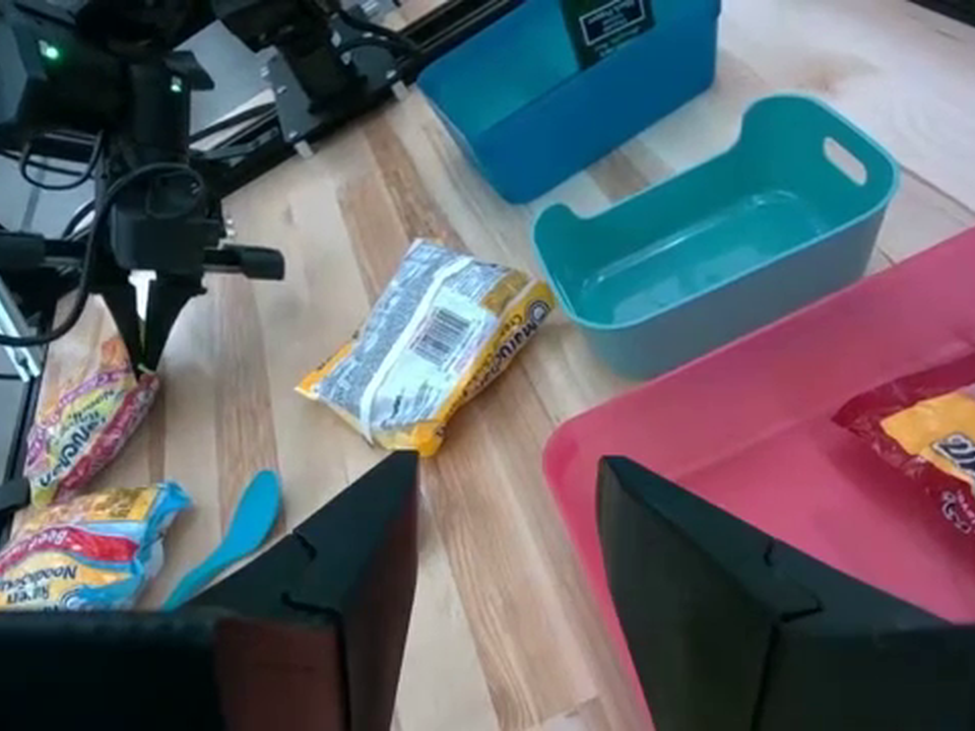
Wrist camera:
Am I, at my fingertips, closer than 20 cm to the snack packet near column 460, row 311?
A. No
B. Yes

A. No

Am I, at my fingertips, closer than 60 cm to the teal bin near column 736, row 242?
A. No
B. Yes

B. Yes

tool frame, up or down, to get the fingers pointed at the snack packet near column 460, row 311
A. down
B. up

A. down

